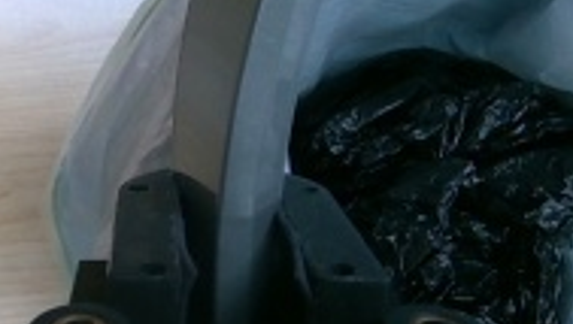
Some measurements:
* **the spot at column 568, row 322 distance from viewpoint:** 10.9 in
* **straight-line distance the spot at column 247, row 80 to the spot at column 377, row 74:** 8.3 in
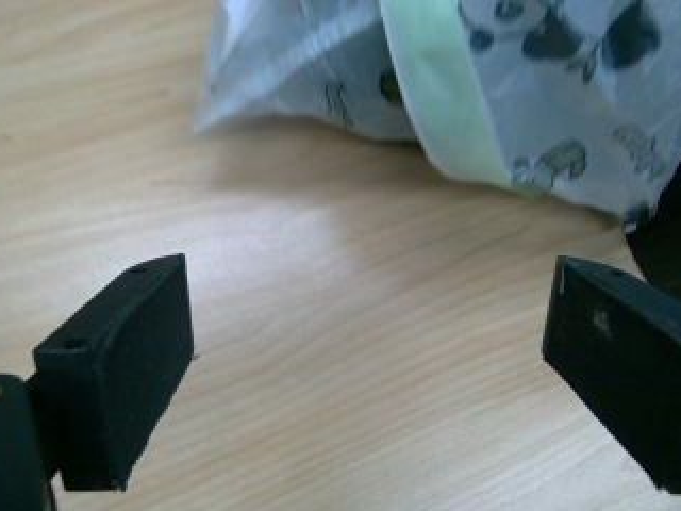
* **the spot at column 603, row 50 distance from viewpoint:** 6.6 in
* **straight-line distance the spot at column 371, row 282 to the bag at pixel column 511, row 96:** 4.4 in
